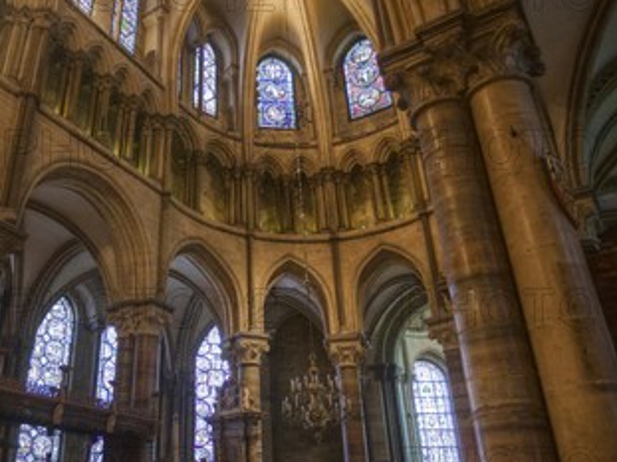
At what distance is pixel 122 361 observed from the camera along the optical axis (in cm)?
1203

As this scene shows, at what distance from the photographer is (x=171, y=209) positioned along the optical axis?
14285 millimetres

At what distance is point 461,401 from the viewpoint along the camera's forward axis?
1383cm

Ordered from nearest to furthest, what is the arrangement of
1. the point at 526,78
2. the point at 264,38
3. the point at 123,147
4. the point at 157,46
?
the point at 526,78
the point at 123,147
the point at 157,46
the point at 264,38

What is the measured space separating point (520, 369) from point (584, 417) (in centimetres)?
54

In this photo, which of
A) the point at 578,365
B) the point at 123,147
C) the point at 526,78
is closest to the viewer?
the point at 578,365

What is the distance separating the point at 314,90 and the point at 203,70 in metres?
3.58

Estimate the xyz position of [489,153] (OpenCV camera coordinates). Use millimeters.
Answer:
(1730, -778, 6203)

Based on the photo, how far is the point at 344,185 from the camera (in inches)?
706

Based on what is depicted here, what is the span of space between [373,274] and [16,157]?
1060 centimetres

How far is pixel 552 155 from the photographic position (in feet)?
20.8

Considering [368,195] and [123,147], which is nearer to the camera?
[123,147]

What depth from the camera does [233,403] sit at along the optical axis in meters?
14.2

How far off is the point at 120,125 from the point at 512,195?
10188 mm

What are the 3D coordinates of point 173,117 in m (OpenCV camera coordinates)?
(-3.59, -3.01, 15.07)

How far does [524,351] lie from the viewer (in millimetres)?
5445

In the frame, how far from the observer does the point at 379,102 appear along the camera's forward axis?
18.8m

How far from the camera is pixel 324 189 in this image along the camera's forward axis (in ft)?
58.4

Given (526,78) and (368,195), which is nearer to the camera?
(526,78)

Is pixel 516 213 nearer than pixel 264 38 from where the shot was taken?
Yes

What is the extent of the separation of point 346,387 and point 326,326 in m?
1.74

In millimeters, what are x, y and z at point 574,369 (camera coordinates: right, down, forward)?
(2039, 1085, 5170)

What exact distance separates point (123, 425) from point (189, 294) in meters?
10.7
